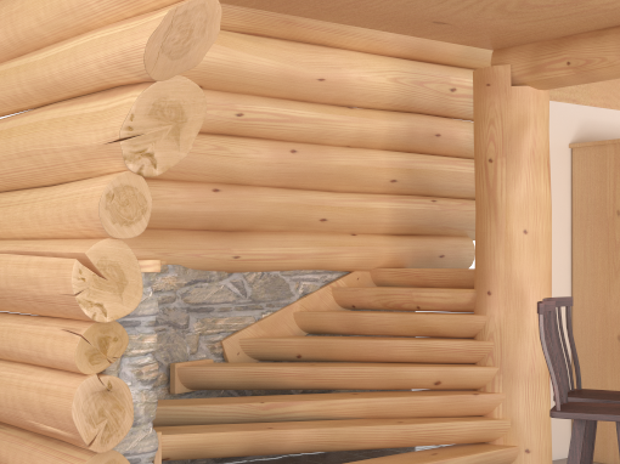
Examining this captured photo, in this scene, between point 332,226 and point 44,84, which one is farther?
point 332,226

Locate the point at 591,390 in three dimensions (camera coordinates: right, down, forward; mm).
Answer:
(1403, 792, 5418)

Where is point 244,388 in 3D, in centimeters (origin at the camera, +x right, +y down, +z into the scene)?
(-46, 111, 760)

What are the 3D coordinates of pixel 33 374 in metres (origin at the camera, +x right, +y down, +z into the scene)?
(-1.61, 0.83, 6.19)

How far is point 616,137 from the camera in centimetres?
874

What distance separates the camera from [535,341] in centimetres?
774

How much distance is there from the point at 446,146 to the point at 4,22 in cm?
412

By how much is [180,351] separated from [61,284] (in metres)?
1.96

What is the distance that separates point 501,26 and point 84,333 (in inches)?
133

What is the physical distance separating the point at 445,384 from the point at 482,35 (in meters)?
2.46

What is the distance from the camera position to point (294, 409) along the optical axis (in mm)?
7194

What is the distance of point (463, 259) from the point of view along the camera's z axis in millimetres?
9334

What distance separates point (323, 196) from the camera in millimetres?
8409

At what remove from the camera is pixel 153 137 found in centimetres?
568

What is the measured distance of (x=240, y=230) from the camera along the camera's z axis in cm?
801

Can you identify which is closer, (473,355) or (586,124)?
(473,355)

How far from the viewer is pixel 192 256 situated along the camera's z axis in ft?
25.1

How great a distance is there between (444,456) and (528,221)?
180cm

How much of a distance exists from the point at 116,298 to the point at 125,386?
1.61ft

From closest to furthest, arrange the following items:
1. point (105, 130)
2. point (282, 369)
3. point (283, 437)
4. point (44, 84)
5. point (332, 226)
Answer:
point (105, 130) < point (44, 84) < point (283, 437) < point (282, 369) < point (332, 226)

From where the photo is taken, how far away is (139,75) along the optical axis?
5469 millimetres

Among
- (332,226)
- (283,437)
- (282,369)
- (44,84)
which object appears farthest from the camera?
(332,226)
